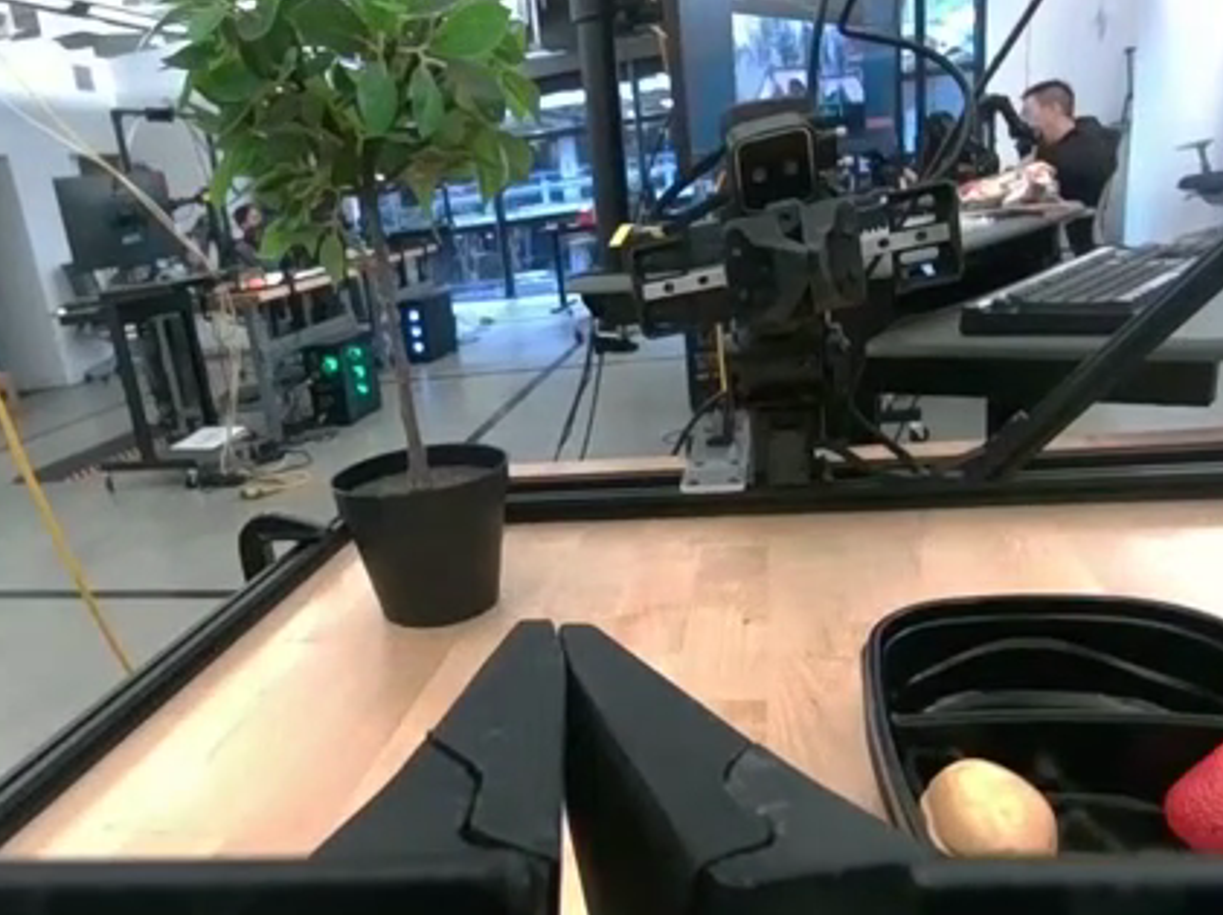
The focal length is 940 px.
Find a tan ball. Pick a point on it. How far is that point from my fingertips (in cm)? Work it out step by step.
Where the fingertips would meet: pixel (565, 671), depth ≈ 11.0 cm
Tan ball: pixel (989, 817), depth ≈ 32.0 cm
Forward = object depth − fingertip depth = 32.0 − 11.0 = 21.0 cm
Right of the fingertips ≈ 16.5 cm
Down from the fingertips ≈ 8.7 cm
Distance = √(forward² + right² + down²) = √(21.0² + 16.5² + 8.7²) = 28.1 cm
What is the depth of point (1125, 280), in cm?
93.6
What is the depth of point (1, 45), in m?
5.723
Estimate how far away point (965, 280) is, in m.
1.102
